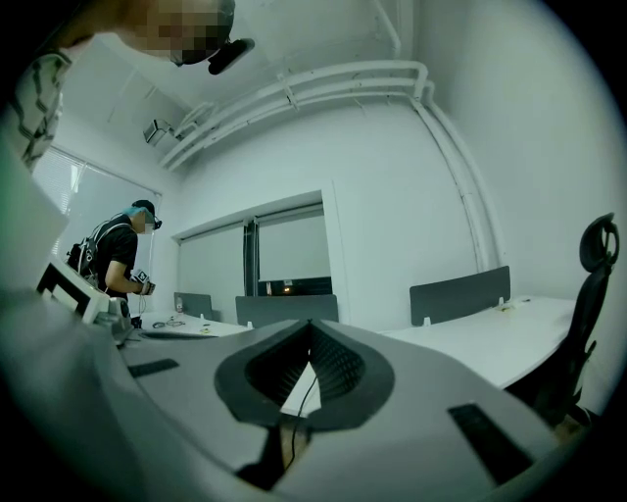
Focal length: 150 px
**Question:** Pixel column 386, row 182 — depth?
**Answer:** about 0.97 m

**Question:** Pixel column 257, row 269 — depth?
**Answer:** about 1.33 m

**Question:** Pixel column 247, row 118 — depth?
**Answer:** about 1.17 m

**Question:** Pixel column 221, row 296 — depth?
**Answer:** about 1.35 m

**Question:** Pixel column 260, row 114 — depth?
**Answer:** about 1.15 m

